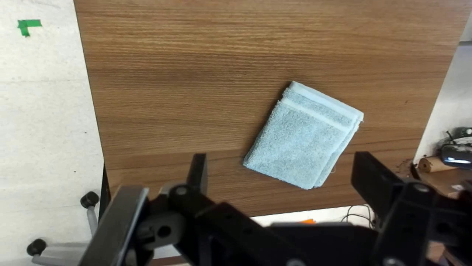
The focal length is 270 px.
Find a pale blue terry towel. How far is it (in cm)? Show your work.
Position in the image: (312, 125)
Endpoints: (280, 179), (328, 96)
Size in pixels = √((328 − 280)² + (179 − 96)²) = 96 px
Physical size ≈ 18.4 cm
Depth = focal length × physical size ÷ size in pixels = 270 × 18.4 ÷ 96 = 51.8 cm
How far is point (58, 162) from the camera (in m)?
1.177
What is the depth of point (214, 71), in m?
0.429
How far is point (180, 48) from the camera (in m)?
0.405
